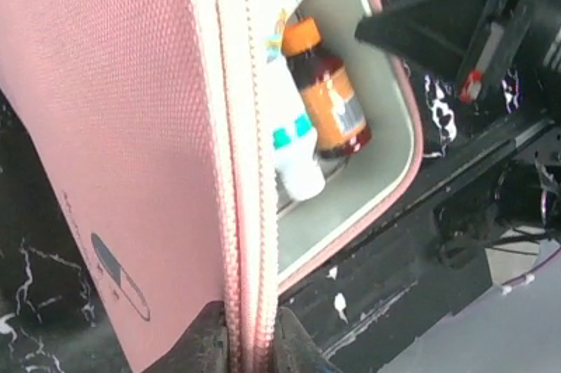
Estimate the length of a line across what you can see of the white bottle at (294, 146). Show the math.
True size ~ 10.4 cm
Edge pixels: (280, 58), (304, 200)
Size in the image = sqrt((304 - 280)**2 + (200 - 58)**2) = 144 px
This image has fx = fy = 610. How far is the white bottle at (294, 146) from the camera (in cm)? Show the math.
Depth = focal length * true size / size in the image = 610 * 10.4 / 144 = 44.1 cm
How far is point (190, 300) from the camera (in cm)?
15.5
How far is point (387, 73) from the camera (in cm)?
43.2
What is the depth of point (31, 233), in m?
0.390
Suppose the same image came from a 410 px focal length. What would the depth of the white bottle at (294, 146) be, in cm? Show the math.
Depth = focal length * true size / size in the image = 410 * 10.4 / 144 = 29.6 cm
